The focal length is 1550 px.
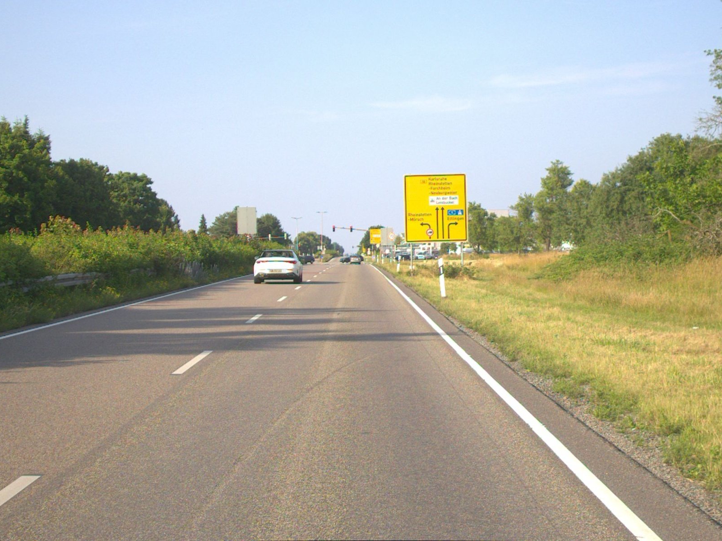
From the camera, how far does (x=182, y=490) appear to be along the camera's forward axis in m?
9.58

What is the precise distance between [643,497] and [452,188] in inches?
2547

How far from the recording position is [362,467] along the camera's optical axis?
10.6m

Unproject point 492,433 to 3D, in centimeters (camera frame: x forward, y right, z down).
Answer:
(1250, 107, 131)

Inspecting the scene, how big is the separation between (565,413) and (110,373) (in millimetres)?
6369

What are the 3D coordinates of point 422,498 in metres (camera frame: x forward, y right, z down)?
(9.25, 0.37, 1.35)

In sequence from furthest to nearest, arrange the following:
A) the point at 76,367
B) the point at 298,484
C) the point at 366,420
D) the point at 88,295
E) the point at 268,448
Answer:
the point at 88,295
the point at 76,367
the point at 366,420
the point at 268,448
the point at 298,484

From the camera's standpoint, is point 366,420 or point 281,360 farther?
point 281,360

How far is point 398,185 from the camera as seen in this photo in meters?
74.0

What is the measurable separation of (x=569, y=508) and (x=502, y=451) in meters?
2.45

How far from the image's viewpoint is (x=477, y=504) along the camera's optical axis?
360 inches

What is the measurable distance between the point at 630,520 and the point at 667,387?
7522 millimetres

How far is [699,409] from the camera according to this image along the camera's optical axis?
44.6 feet

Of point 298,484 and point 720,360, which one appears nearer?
point 298,484

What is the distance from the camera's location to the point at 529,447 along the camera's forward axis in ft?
38.3

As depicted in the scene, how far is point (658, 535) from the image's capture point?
323 inches

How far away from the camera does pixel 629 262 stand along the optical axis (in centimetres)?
5358

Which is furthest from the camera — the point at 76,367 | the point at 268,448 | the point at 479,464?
the point at 76,367

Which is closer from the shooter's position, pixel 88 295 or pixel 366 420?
pixel 366 420

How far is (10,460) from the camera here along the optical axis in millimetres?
10801

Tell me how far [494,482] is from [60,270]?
23.7 meters

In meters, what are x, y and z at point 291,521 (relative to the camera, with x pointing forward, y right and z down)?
(8.56, -0.38, 1.38)

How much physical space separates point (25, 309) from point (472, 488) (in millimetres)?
19345
